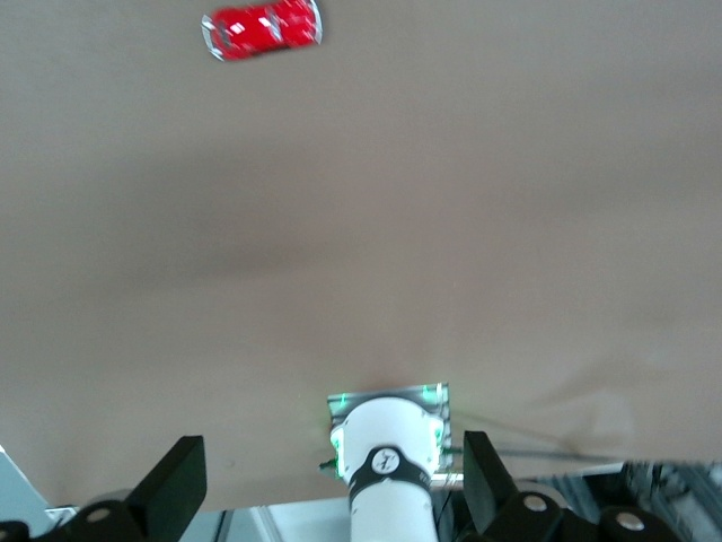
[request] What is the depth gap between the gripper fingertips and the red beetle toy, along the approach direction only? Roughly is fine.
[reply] Around 12in forward.
